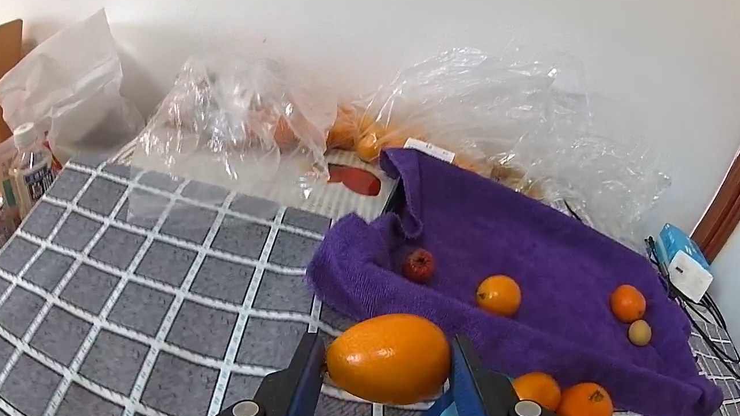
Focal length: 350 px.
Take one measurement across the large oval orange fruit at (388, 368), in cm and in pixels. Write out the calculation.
Physical span ~ 2.9 cm
Edges: (388, 314), (388, 404)
Span in pixels = 404 - 314 = 90 px
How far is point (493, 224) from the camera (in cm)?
35.6
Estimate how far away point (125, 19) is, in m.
0.345
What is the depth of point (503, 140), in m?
0.417
